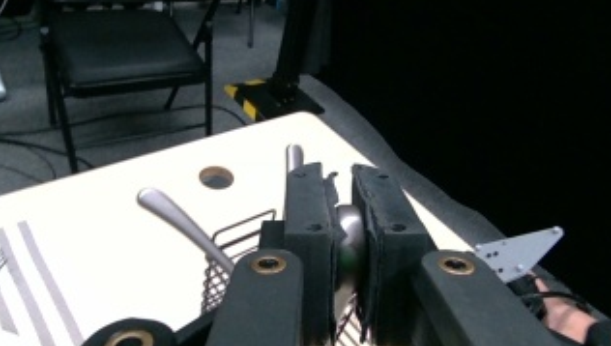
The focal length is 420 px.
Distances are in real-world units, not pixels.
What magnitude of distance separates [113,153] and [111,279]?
45.17 inches

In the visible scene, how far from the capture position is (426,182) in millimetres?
1599

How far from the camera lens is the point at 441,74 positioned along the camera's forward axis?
1.397m

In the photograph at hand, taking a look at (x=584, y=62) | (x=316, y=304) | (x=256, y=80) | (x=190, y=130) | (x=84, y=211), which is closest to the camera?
(x=316, y=304)

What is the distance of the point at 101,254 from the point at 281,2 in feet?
7.877

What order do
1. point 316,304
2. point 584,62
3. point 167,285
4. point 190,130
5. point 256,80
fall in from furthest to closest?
1. point 256,80
2. point 190,130
3. point 584,62
4. point 167,285
5. point 316,304

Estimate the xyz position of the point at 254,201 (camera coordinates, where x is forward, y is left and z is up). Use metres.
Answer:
(0.578, 0.070, -0.040)

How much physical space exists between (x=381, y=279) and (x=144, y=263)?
1.443ft

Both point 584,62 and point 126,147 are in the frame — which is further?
point 126,147

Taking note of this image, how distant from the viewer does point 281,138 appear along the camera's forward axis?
0.701 meters

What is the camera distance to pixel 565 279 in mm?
1271

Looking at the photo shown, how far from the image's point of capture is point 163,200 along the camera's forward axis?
0.311 metres

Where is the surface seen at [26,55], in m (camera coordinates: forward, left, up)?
(1.842, 1.233, 0.521)

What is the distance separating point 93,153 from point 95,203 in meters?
1.062

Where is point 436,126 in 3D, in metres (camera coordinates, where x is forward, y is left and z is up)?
(1.484, -0.460, 0.163)

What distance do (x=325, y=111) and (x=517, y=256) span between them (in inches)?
58.16

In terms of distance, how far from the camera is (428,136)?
152.5 centimetres

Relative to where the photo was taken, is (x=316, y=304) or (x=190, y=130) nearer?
(x=316, y=304)

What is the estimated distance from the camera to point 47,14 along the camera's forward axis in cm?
100.3

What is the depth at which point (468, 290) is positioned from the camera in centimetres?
6.4

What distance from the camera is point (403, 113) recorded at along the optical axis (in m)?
1.586

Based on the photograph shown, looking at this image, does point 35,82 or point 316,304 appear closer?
point 316,304

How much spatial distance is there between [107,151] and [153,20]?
1.578ft
